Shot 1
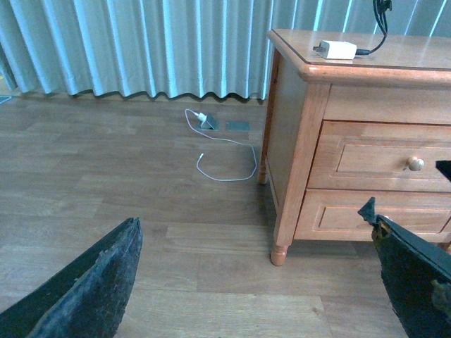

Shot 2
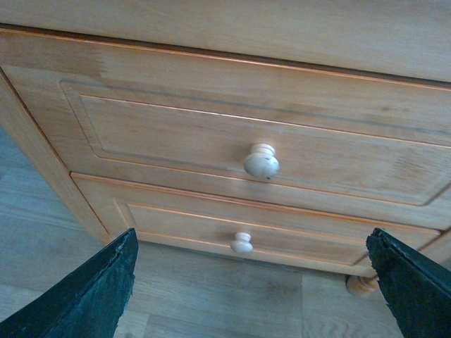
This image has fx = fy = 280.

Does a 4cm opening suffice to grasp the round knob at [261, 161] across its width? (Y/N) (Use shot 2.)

Y

